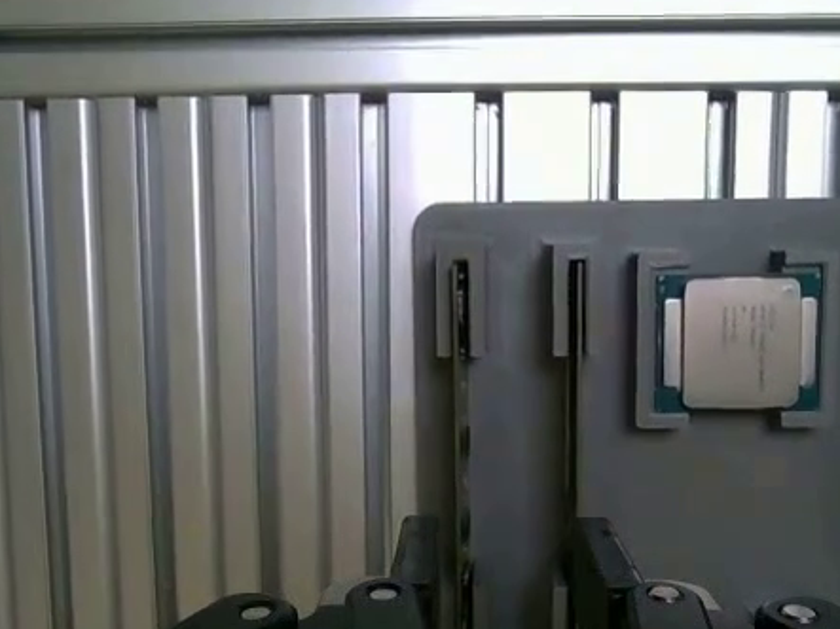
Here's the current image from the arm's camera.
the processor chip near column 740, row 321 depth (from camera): 23.7 cm.
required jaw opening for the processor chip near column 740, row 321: 3.8 cm.
